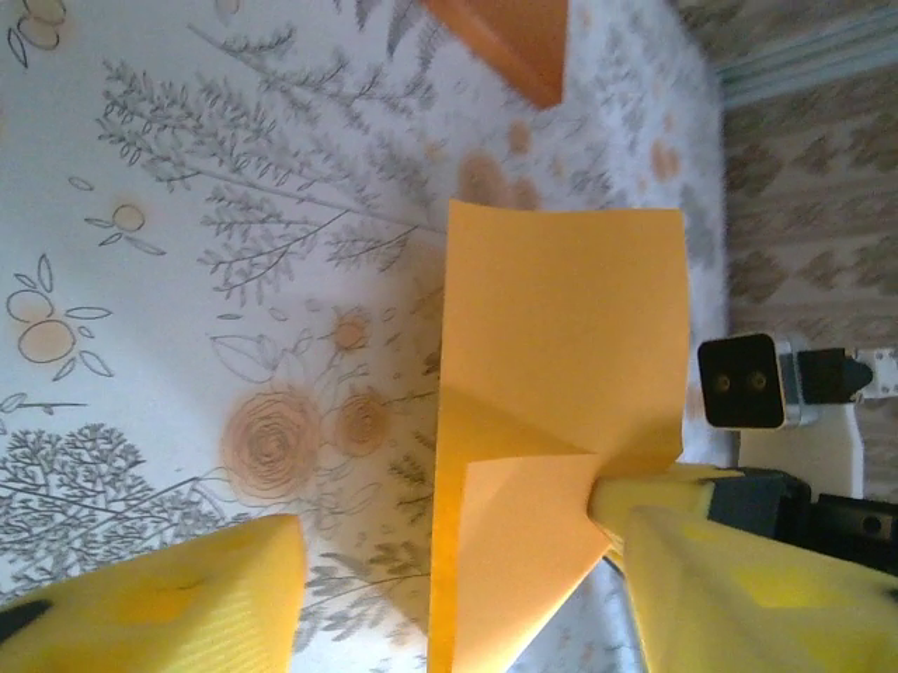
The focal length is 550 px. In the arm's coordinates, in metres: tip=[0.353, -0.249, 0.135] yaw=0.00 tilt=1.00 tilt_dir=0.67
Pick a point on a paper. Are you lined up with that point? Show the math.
Paper: pixel (563, 323)
Spot straight below the gripper: (168, 475)
Error right in the picture ≈ 0.107 m
Error up in the picture ≈ 0.050 m
Picture right, in the arm's axes = (cos(yaw), sin(yaw)) = (cos(0.00), sin(0.00)) = (1.000, 0.000)
Picture up, in the arm's axes = (-sin(yaw), cos(yaw)) = (0.000, 1.000)
Move = error right * picture right + error up * picture up = 0.107 * (1.000, 0.000) + 0.050 * (0.000, 1.000) = (0.107, 0.050) m
Target = tip + move = (0.353, -0.249) + (0.107, 0.050) = (0.460, -0.199) m
Length of the move = sqrt(0.107^2 + 0.050^2) = 0.118 m
Lined up (within 0.02 m)? 0.118 >= 0.02, so no
